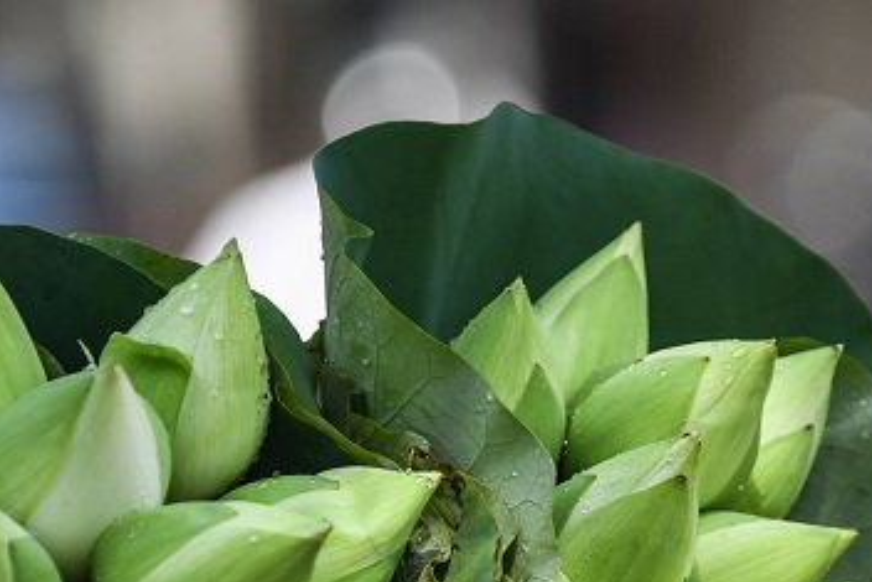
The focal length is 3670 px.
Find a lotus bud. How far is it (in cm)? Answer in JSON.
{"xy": [214, 375], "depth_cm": 129.2}
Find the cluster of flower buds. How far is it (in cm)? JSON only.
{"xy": [697, 499], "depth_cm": 136.6}
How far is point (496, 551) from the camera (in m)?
1.300
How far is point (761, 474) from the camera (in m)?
1.443
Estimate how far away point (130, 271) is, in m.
1.367
